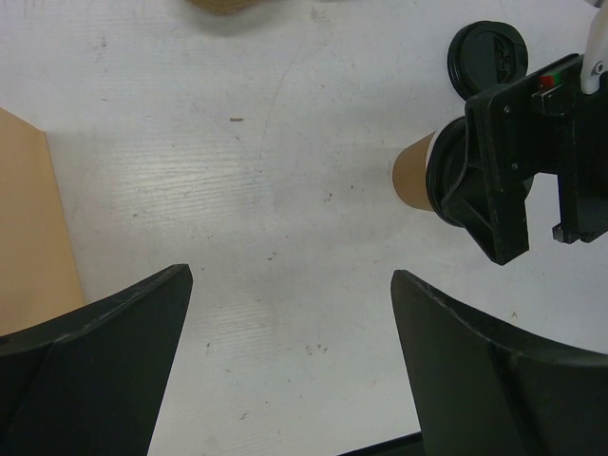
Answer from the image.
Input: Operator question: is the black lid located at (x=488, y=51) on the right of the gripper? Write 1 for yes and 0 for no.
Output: 1
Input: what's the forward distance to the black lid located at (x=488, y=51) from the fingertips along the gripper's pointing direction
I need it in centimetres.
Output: 31 centimetres
